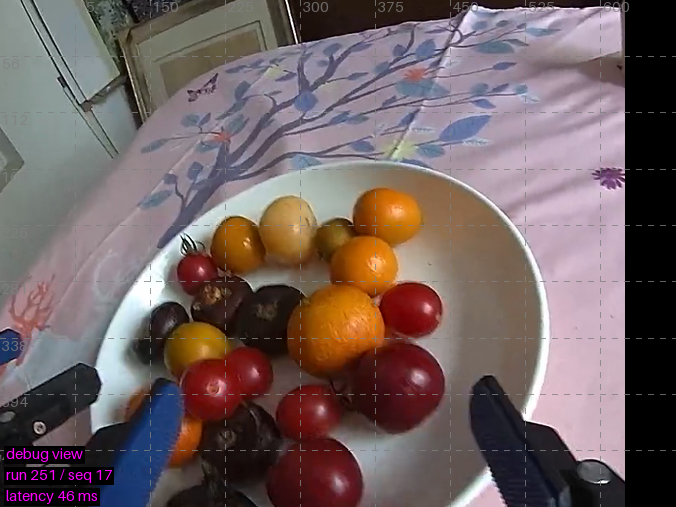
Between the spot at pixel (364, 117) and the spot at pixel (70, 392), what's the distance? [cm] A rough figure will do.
Measured in 3D, the distance from the spot at pixel (364, 117) to the spot at pixel (70, 392) is 36 cm.
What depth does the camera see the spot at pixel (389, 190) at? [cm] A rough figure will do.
From where the picture was taken, the spot at pixel (389, 190) is about 25 cm away.
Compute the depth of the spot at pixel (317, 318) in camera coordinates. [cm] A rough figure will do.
Relative to the camera, the spot at pixel (317, 318) sits at a depth of 20 cm.
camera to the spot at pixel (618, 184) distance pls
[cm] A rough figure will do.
The spot at pixel (618, 184) sits 25 cm from the camera.
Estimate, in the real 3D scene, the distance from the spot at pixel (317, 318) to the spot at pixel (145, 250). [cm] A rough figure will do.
The spot at pixel (145, 250) lies at a distance from the spot at pixel (317, 318) of about 24 cm.
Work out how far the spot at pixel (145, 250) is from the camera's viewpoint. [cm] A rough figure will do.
The distance between the lens and the spot at pixel (145, 250) is 38 cm.
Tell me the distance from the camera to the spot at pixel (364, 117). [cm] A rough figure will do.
The spot at pixel (364, 117) has a depth from the camera of 42 cm.
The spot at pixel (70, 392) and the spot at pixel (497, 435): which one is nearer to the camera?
Weighing the spot at pixel (70, 392) against the spot at pixel (497, 435) for camera distance, the nearer is the spot at pixel (497, 435).
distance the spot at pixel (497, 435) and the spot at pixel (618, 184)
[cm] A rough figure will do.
The spot at pixel (497, 435) and the spot at pixel (618, 184) sit about 25 cm from each other.
